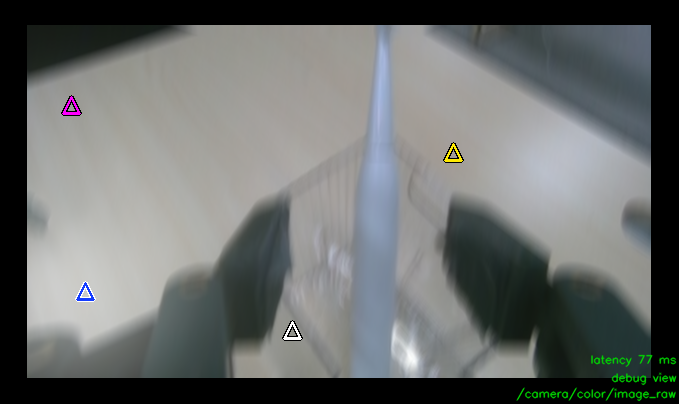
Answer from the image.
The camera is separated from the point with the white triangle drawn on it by 22.7 cm.
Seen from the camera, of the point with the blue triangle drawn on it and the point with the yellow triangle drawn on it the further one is the point with the yellow triangle drawn on it.
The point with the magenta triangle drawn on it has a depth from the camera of 35.5 cm.
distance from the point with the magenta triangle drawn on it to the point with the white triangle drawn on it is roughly 35.6 cm
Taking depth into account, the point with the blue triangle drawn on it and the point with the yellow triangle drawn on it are 33.9 cm apart.
